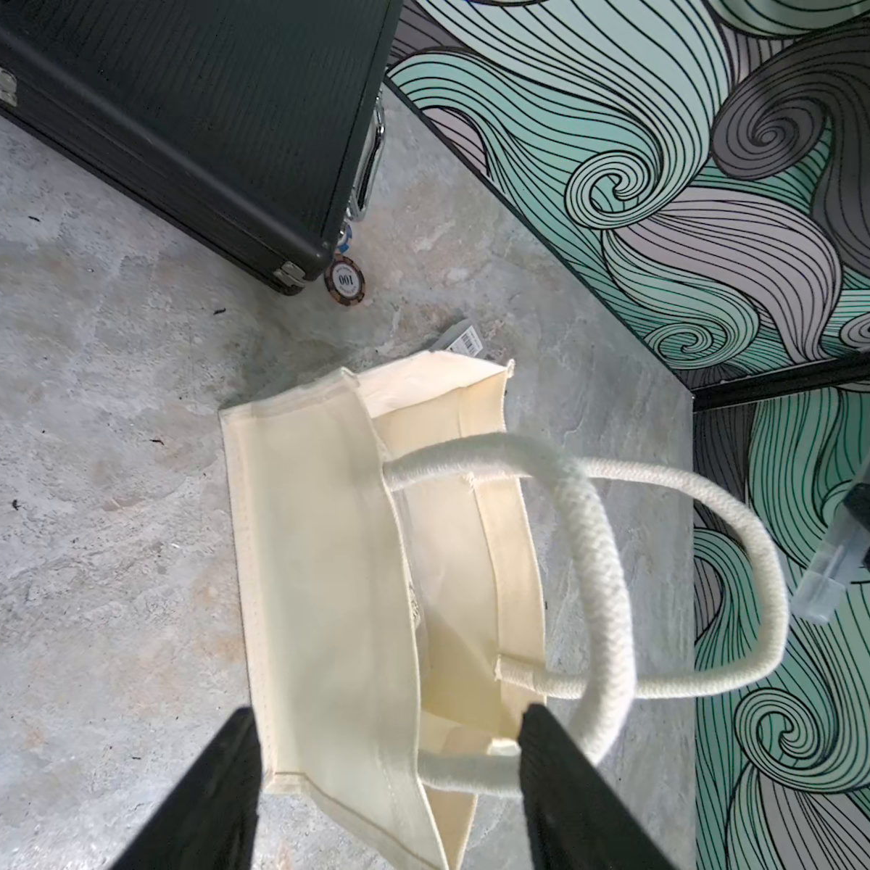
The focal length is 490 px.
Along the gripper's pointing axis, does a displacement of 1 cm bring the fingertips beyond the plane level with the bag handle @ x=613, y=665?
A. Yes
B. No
B
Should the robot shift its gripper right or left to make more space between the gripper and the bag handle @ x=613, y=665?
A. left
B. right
A
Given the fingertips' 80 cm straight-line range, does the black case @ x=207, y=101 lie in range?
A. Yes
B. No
A
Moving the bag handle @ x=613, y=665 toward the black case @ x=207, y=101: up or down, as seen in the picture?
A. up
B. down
A
